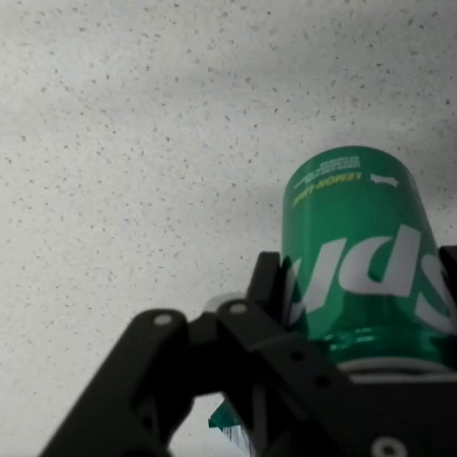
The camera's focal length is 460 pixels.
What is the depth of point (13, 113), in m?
0.273
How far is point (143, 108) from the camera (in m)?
0.269
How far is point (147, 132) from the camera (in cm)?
27.7
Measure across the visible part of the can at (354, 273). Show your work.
Real size: about 5.1 cm
Edges: (285, 296), (436, 246)
Size in pixels = sqrt((436 - 285)^2 + (296 - 246)^2) = 159 px
